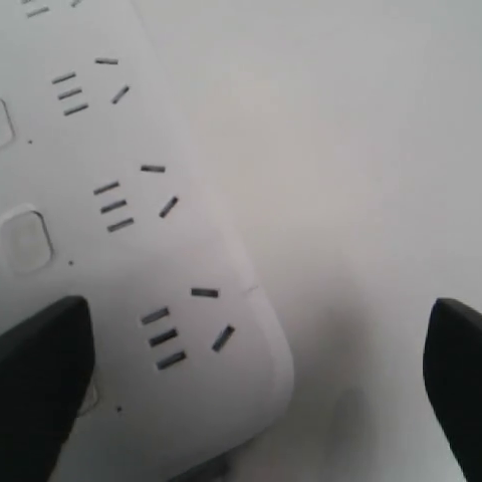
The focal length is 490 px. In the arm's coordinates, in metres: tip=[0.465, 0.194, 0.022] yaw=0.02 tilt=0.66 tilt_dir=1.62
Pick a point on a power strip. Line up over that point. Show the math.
Power strip: pixel (71, 181)
Going straight down, the gripper lands at: (259, 360)
Error right in the picture ≈ -0.055 m
Error up in the picture ≈ 0.051 m
Picture right, in the arm's axes = (cos(yaw), sin(yaw)) = (cos(0.02), sin(0.02)) = (1.000, 0.020)
Picture up, in the arm's axes = (-sin(yaw), cos(yaw)) = (-0.020, 1.000)
Move = error right × picture right + error up × picture up = -0.055 × (1.000, 0.020) + 0.051 × (-0.020, 1.000) = (-0.056, 0.050) m
Goal = tip + move = (0.465, 0.194) + (-0.056, 0.050) = (0.409, 0.244) m
Distance to move = √((-0.056)² + 0.050²) = 0.075 m
Lined up to begin with (within 0.02 m)? 0.075 ≥ 0.02, so no
